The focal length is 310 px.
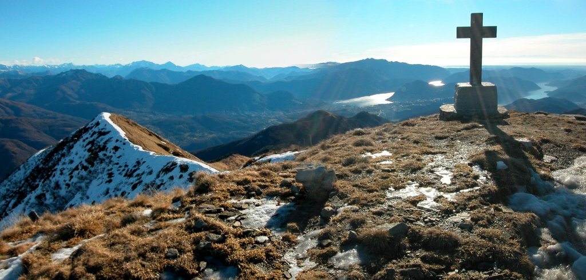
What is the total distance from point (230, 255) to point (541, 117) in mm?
22496

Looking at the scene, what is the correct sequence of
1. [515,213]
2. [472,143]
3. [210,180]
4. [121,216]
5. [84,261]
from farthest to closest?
1. [472,143]
2. [210,180]
3. [121,216]
4. [515,213]
5. [84,261]

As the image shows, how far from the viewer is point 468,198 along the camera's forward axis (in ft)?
27.8

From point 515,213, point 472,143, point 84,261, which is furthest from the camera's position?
point 472,143

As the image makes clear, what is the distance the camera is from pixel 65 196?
34.5m

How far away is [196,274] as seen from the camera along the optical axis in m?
6.05

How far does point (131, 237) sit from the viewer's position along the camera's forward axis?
725cm

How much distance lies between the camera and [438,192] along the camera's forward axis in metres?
9.14

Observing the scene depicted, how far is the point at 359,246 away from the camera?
6723mm

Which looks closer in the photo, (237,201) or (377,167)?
(237,201)

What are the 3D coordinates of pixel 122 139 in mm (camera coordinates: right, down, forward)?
(-21667, -109, 39844)

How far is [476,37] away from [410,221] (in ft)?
58.7

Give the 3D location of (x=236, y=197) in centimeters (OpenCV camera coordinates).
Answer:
(-183, 187, 1018)

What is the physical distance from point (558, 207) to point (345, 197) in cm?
542

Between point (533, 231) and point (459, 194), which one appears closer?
point (533, 231)

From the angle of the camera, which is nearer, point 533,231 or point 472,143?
point 533,231

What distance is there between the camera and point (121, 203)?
422 inches

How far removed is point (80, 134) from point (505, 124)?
52958mm

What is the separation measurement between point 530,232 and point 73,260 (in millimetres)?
9662

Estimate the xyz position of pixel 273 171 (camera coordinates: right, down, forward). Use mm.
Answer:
(-796, 1294, 12992)

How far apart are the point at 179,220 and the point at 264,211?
232cm

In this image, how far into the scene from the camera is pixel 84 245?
6.79 metres

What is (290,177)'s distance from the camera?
38.6ft
